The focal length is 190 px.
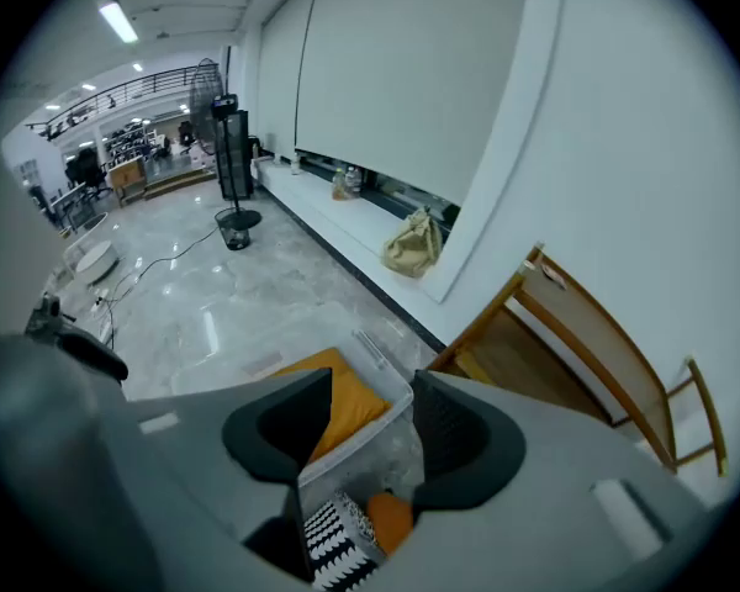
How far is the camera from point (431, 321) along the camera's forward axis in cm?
86.6

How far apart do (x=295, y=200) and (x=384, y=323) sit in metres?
1.305

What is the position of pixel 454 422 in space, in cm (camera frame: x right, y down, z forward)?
(3.5, 5.3, 6.6)

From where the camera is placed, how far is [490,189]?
441 mm

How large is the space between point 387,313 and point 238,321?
820 millimetres

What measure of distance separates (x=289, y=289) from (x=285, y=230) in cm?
77.9

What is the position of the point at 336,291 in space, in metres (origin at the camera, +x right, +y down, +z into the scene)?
(-0.206, -0.026, 1.119)

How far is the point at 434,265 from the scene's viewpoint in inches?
28.32

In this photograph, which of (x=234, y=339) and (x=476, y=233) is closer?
(x=476, y=233)

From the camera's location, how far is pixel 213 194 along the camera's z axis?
2.063 metres

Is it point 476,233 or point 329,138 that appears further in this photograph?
point 329,138

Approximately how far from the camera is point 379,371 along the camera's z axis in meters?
0.582

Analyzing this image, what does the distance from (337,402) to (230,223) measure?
1.627 m

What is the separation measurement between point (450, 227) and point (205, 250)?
1840 mm

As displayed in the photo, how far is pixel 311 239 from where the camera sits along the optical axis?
1473mm

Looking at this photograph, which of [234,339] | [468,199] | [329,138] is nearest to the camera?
[468,199]

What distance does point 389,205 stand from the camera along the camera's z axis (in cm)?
117.8

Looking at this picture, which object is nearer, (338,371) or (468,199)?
(468,199)

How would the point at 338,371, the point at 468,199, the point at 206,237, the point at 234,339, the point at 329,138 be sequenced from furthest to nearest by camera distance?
the point at 206,237, the point at 329,138, the point at 234,339, the point at 338,371, the point at 468,199

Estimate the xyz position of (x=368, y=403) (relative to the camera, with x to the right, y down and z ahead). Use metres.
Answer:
(-0.006, 0.336, 0.539)

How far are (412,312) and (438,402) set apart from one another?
2.888 feet

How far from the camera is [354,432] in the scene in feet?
1.602

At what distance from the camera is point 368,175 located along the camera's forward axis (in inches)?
48.89
